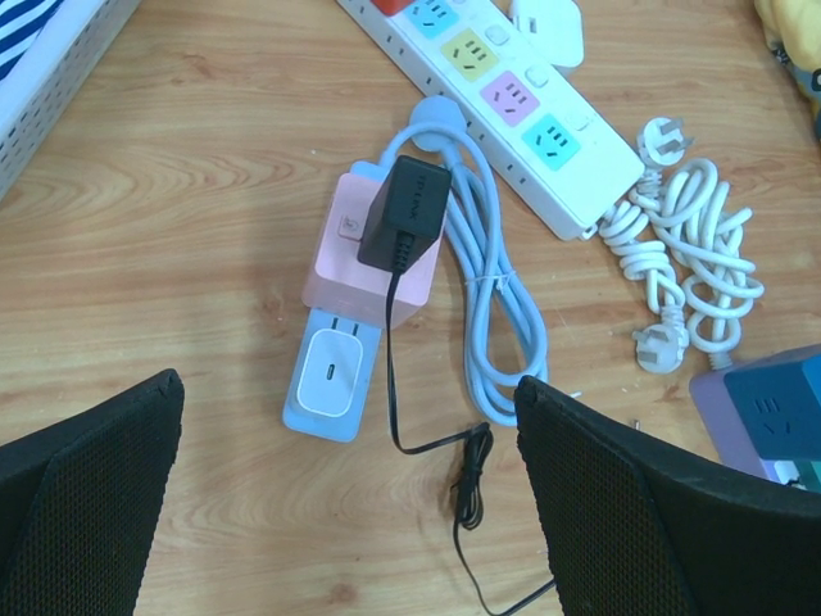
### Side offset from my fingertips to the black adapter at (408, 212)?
0.024m right

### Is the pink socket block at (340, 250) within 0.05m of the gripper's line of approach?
no

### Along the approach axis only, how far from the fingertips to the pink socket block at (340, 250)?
0.118m

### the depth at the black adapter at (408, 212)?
0.232m

